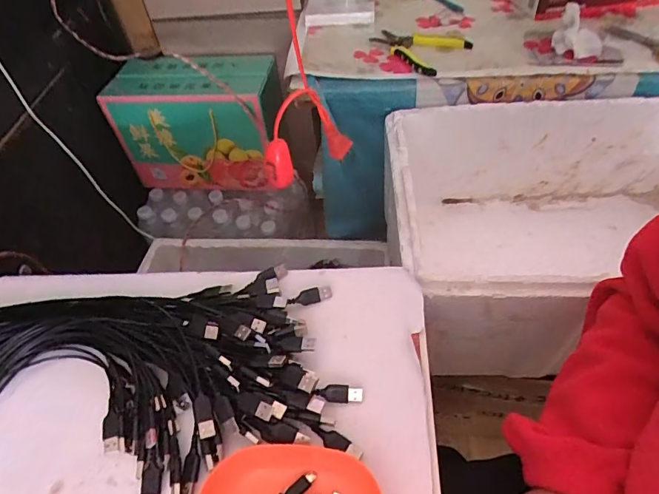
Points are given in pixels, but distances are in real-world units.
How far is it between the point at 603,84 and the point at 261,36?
22.13 inches

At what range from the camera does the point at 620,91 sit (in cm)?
66.9

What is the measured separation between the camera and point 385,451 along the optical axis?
1.209 ft

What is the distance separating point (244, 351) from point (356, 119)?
0.459 m

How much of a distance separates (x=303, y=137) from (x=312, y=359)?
27.44 inches

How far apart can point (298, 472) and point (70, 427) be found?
0.707 feet

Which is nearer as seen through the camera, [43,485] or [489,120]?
[43,485]

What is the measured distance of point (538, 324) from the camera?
0.524 meters

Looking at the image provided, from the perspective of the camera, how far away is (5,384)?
16.85 inches

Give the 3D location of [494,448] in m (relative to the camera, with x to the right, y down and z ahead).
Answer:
(0.307, 0.374, 0.837)

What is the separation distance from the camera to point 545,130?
2.329 ft

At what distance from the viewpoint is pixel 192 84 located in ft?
2.853

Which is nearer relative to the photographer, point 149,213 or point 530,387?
point 530,387

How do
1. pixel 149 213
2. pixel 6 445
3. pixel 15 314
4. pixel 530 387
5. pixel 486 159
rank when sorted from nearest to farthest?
pixel 6 445
pixel 15 314
pixel 530 387
pixel 486 159
pixel 149 213

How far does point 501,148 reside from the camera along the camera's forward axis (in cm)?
73.5

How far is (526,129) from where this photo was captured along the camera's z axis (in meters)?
0.710

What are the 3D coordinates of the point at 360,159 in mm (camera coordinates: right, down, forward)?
(55, -158, 812)

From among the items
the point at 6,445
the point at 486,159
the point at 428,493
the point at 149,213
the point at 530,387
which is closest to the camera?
the point at 428,493

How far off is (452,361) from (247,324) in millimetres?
323

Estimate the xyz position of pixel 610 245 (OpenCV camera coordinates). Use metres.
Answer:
(0.472, -0.003, 0.759)

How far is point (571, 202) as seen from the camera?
806mm

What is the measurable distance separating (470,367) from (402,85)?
43.3 cm
